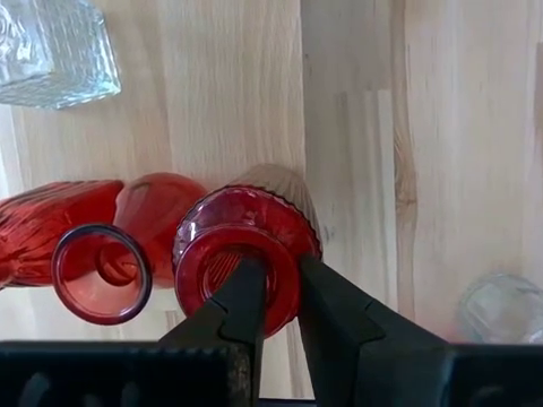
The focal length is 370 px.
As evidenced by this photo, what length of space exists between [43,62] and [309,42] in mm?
171

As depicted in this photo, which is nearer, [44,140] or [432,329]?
[44,140]

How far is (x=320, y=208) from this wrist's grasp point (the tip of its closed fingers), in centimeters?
17.4

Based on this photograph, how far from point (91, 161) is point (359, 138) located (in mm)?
188

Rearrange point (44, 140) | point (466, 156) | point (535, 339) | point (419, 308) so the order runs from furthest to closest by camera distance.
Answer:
point (419, 308), point (466, 156), point (44, 140), point (535, 339)

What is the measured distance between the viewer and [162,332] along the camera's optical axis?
30.6 centimetres

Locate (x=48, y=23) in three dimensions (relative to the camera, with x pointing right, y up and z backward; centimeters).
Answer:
(-10.5, 8.5, -16.5)

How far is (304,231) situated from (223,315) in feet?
0.178

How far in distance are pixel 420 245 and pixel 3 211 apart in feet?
0.880

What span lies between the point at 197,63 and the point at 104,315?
0.514 ft

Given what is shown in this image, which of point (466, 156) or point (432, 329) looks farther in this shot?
point (432, 329)

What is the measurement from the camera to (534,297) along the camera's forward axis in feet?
0.794

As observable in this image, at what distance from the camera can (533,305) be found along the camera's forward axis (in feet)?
0.762

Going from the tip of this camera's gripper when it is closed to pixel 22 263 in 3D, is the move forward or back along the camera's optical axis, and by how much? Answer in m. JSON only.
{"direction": "forward", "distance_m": 0.051}

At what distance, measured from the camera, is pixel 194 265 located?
10.9 centimetres

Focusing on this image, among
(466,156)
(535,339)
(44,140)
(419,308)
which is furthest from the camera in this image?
(419,308)

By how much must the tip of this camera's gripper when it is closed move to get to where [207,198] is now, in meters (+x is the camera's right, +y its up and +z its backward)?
(-0.025, 0.022, -0.010)

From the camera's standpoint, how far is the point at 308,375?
30.4cm

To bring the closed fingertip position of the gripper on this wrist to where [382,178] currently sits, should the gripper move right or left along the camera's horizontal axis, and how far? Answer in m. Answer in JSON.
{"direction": "right", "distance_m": 0.077}

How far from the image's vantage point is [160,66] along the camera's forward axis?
0.741ft

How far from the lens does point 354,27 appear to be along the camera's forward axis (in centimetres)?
25.7

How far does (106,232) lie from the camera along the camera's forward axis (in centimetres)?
13.8

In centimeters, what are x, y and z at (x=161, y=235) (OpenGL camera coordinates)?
(-5.1, -1.5, -16.7)

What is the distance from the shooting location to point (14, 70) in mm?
160

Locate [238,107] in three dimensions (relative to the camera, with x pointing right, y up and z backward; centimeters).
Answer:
(-2.1, 5.9, -22.8)

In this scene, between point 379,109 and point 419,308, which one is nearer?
point 379,109

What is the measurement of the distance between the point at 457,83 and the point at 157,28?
8.02 inches
